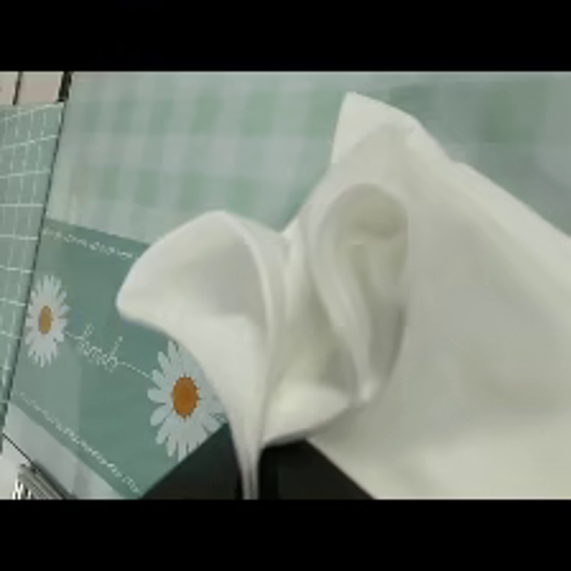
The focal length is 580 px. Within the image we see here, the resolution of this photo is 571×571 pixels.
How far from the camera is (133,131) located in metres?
0.696

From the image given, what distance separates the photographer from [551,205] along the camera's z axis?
0.350m

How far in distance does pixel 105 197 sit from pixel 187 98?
173 mm

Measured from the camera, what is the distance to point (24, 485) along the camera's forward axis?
776mm

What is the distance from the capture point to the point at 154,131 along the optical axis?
0.665 metres

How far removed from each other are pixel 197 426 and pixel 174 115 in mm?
338

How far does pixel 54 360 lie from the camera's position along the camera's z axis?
77.8 centimetres

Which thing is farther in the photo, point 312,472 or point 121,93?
point 121,93

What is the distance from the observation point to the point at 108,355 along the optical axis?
68.5 cm

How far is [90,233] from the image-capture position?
0.744 metres

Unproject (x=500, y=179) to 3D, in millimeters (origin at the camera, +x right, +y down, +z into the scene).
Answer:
(162, -88, 374)

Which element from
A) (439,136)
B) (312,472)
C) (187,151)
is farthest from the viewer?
(187,151)

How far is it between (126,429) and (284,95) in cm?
38.3

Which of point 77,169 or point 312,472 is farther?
point 77,169

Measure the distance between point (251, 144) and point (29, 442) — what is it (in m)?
0.521

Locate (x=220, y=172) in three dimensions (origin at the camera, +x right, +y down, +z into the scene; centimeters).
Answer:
(-2.7, -14.3, 57.5)

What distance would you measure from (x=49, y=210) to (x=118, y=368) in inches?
11.82

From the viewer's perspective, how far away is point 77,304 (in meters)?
0.749

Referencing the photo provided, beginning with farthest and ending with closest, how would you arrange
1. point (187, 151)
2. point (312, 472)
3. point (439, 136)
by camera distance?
1. point (187, 151)
2. point (439, 136)
3. point (312, 472)

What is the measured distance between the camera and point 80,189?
0.775 m

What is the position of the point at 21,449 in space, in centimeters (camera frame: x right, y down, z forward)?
(-31.7, 18.6, 82.1)

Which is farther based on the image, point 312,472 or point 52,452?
point 52,452

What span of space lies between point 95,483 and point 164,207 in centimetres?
32.5
